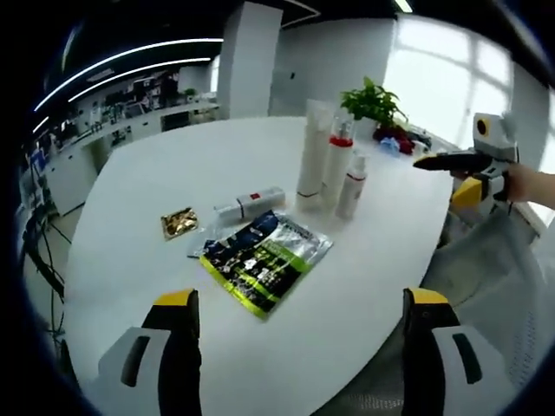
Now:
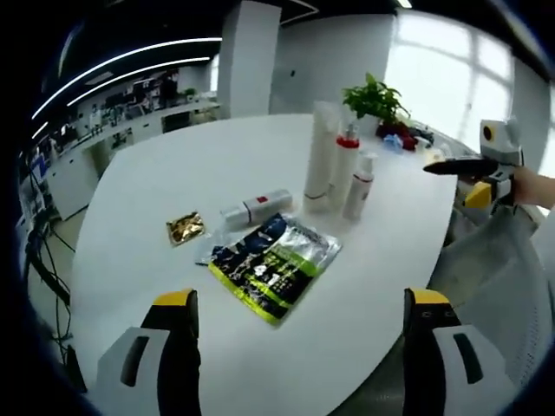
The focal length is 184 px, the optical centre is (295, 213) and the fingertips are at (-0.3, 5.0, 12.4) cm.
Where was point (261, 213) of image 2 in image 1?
[254, 209]
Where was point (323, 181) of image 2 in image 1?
[316, 180]
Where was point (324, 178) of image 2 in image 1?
[317, 176]
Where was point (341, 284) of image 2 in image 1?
[331, 281]
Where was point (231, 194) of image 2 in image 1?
[227, 191]
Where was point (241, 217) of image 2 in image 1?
[234, 213]
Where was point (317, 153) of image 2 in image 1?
[310, 152]
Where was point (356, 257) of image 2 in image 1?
[348, 255]
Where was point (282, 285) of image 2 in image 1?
[271, 279]
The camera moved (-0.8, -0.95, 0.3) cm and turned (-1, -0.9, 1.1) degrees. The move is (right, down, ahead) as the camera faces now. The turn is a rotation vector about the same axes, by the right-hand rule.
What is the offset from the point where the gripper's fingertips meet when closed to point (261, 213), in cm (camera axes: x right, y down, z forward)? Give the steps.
In image 1: (254, 209)
Lens distortion: small
Without the rotation = (254, 209) rotated by (1, 0.9, -1.1) degrees = (257, 207)
Parallax in y = 207 - 213 = -6 px, too small to triangulate
Estimated depth: about 28.8 cm
Right of the camera = (x - centre x) * depth / focal length = (261 - 295) * 28.8 / 184 = -5.3 cm
Down from the camera = (y - centre y) * depth / focal length = (213 - 213) * 28.8 / 184 = 0.0 cm
From the fingertips = (right, down, depth) - fingertips = (-5.3, 0.0, 28.8) - (-0.3, 5.0, 12.4) = (-5.0, -5.0, 16.4) cm
Between the fingers? no
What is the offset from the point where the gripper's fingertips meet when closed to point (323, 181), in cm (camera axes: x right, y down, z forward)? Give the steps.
In image 1: (316, 180)
Lens distortion: small
Without the rotation = (316, 180) rotated by (1, 0.9, -1.1) degrees = (318, 176)
Parallax in x = 318 - 323 = -5 px, too small to triangulate
Estimated depth: about 29.2 cm
Right of the camera: about 4.6 cm
Down from the camera: about -5.2 cm
From the fingertips = (right, down, depth) - fingertips = (4.6, -5.2, 29.2) - (-0.3, 5.0, 12.4) = (4.9, -10.2, 16.8) cm
Between the fingers? no
